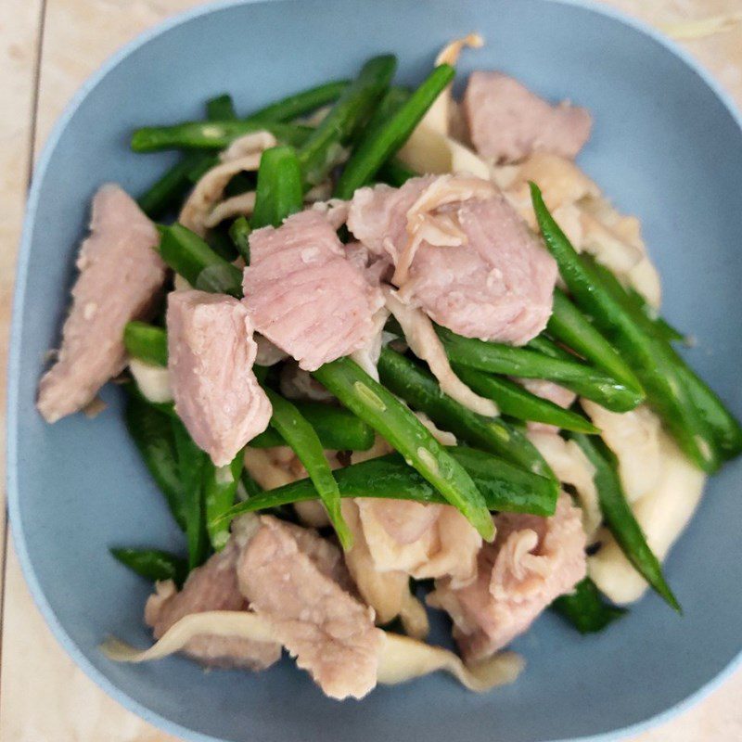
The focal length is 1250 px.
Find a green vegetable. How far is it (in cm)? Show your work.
Pixel: (415, 488)
Opposite edges: (226, 516), (552, 482)
Apparent span = √((552 - 226)² + (516 - 482)²) = 328 px
Physical span ≈ 6.3 cm
Distance = focal length × physical span / apparent span = 1250 × 6.3 / 328 = 24.0 cm
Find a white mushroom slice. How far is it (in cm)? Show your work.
Pixel: (654, 524)
Opposite edges: (607, 594), (689, 463)
Apparent span = √((689 - 607)² + (594 - 463)²) = 155 px
Physical span ≈ 3.3 cm
Distance = focal length × physical span / apparent span = 1250 × 3.3 / 155 = 26.6 cm
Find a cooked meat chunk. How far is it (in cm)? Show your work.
Pixel: (103, 302)
Opposite edges: (55, 421), (134, 202)
Apparent span = √((134 - 55)² + (421 - 202)²) = 233 px
Physical span ≈ 4.7 cm
Distance = focal length × physical span / apparent span = 1250 × 4.7 / 233 = 25.2 cm
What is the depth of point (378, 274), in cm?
24.2
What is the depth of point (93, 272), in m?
0.252
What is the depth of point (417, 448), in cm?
23.1
